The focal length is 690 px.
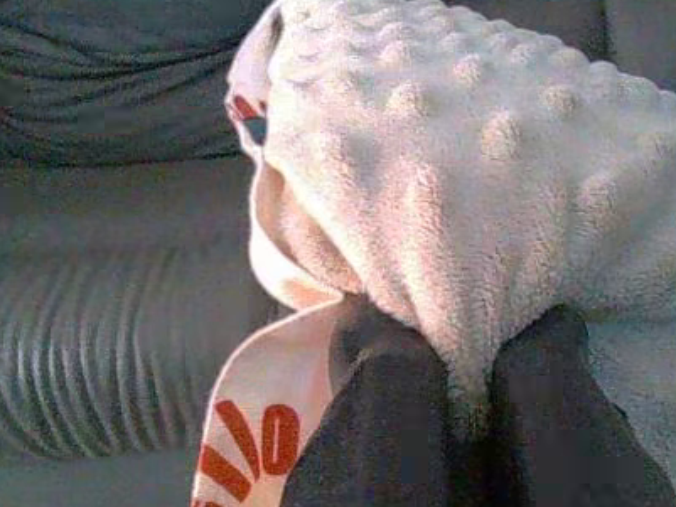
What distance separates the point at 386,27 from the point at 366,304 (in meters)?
0.094

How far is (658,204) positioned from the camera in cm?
10.8

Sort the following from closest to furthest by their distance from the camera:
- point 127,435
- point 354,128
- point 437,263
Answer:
point 437,263, point 354,128, point 127,435

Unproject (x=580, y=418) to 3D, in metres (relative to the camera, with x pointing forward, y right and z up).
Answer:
(0.066, 0.024, -0.016)

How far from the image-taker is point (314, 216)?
0.325 ft

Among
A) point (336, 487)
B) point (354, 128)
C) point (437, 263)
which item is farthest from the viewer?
point (354, 128)

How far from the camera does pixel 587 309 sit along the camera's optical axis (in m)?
0.096

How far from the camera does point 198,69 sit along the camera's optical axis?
108.1cm

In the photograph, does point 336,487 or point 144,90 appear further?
point 144,90

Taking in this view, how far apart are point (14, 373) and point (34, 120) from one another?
49.6cm

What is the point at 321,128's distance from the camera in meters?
0.108

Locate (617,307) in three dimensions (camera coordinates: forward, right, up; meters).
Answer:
(0.100, 0.042, -0.008)

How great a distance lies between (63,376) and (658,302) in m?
0.707

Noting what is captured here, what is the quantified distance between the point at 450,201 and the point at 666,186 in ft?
0.148

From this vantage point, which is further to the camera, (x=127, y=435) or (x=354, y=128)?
(x=127, y=435)

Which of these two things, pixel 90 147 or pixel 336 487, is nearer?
pixel 336 487

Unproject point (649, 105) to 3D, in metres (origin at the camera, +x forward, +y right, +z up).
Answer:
(0.141, 0.066, 0.031)

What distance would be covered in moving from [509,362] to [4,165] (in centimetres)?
116.7

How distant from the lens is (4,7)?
1056 millimetres

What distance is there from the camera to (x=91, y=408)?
728 mm

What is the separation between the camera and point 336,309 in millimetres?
96

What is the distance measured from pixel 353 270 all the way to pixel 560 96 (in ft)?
0.176

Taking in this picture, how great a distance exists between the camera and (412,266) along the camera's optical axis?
3.31 inches
